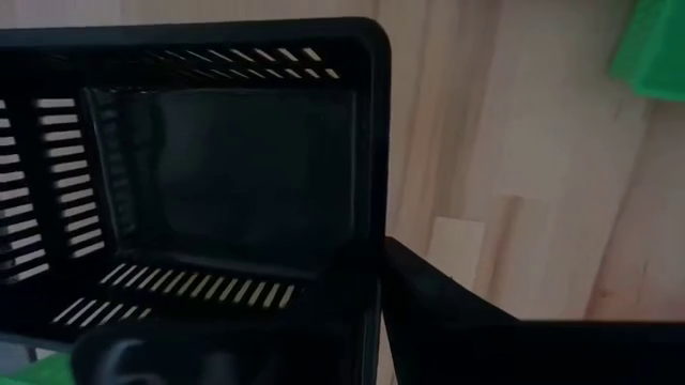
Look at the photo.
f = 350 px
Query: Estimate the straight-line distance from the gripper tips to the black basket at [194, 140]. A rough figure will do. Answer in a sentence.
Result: The black basket at [194, 140] sits 142 mm from the gripper's fingertips.
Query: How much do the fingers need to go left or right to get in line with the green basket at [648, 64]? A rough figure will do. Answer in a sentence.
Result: To be in line with the green basket at [648, 64], the fingertips should slide 150 mm to the right.
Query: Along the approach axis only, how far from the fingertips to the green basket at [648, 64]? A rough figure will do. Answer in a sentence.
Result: The approach depth from the fingertips to the green basket at [648, 64] is about 99 mm.
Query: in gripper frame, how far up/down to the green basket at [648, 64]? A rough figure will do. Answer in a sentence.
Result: The gripper's vertical error to the green basket at [648, 64], expressed in its own frame, is 59 mm up.
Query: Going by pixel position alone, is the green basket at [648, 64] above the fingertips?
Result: Yes.
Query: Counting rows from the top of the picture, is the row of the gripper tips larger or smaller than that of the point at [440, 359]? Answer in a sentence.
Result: The row number is smaller for the gripper tips.
